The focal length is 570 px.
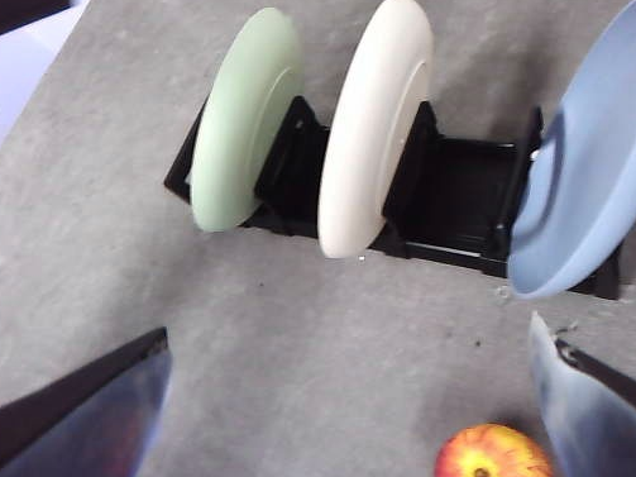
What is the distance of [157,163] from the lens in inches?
27.61

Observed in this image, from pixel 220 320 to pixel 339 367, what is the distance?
139mm

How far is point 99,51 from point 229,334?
0.55 m

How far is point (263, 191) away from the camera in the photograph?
512 millimetres

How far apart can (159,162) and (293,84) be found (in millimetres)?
261

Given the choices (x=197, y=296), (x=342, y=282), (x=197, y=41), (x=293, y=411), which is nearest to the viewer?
(x=293, y=411)

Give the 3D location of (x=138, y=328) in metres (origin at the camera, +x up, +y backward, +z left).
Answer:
(-0.092, -0.599, 0.183)

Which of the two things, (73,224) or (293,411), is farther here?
(73,224)

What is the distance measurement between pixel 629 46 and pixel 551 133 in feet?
0.32

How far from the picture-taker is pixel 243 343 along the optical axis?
1.738 feet

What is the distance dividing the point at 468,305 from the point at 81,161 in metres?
0.56

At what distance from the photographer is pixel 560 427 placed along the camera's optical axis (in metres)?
0.12

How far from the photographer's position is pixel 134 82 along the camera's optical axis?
79.5 centimetres

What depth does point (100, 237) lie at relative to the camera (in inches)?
27.18

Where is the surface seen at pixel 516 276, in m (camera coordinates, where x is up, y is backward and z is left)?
(-0.027, -0.394, -0.140)

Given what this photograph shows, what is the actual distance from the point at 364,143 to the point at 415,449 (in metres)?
0.23

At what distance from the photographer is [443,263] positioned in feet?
1.56

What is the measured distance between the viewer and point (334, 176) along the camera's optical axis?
349 millimetres

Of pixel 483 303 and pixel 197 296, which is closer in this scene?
pixel 483 303

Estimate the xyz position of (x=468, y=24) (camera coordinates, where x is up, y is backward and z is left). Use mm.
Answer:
(219, -574, -154)

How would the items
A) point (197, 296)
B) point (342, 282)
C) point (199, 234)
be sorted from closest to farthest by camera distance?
point (342, 282)
point (197, 296)
point (199, 234)

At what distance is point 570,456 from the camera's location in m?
0.11

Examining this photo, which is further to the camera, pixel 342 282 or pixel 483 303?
pixel 342 282
